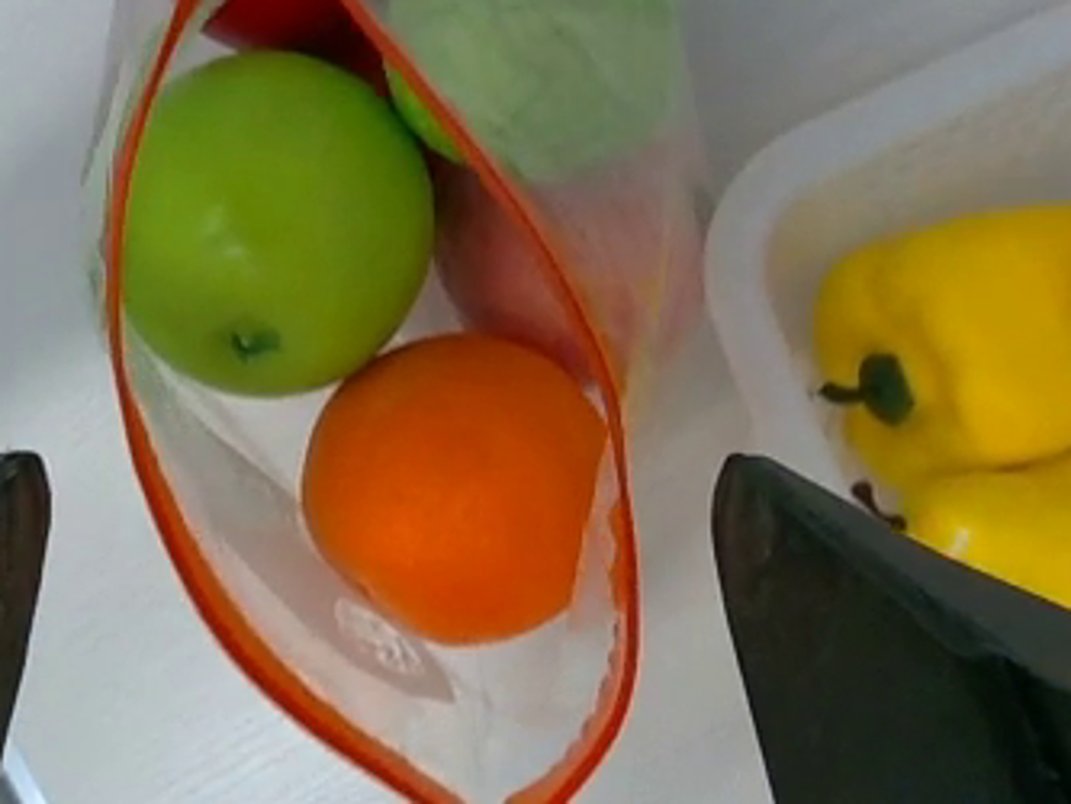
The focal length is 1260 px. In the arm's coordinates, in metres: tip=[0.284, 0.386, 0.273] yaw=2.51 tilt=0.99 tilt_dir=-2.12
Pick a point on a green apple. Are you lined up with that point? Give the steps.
Green apple: at (274, 220)
Spot straight below the gripper: (458, 472)
Error right in the image ≈ -0.037 m
Error up in the image ≈ 0.054 m
Image right, in the arm's axes = (cos(yaw), sin(yaw)) = (cos(2.51), sin(2.51)) = (-0.807, 0.590)
Image up, in the arm's axes = (-sin(yaw), cos(yaw)) = (-0.590, -0.807)
Move = error right × image right + error up × image up = -0.037 × (-0.807, 0.590) + 0.054 × (-0.590, -0.807) = (-0.002, -0.065) m
Target = tip + move = (0.284, 0.386) + (-0.002, -0.065) = (0.282, 0.321) m
Distance to move = √((-0.002)² + (-0.065)²) = 0.065 m
Lined up (within 0.02 m)? 0.065 ≥ 0.02, so no
